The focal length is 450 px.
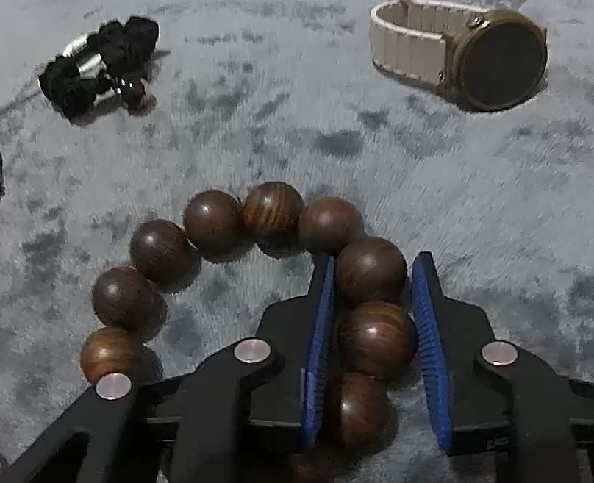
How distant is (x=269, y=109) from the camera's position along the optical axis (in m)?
0.178

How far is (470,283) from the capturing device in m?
0.129

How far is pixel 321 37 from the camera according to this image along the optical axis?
8.10 inches

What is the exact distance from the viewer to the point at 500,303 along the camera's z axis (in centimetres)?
12.4

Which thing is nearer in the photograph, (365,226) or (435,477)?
(435,477)

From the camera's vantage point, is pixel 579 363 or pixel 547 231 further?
pixel 547 231

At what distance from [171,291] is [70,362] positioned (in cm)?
4.1

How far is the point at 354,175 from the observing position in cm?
15.6

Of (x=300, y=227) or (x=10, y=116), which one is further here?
(x=10, y=116)

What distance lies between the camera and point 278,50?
0.201m

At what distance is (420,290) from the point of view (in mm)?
103

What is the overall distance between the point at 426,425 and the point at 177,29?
8.69 inches

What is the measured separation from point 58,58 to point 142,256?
0.443 ft

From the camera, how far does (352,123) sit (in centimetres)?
17.0

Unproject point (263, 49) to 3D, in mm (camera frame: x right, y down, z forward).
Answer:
(-18, -90, 203)

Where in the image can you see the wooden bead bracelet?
[252, 276]

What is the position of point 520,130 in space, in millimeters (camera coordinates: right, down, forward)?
(87, -41, 158)

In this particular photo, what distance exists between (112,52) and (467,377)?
18.5 centimetres
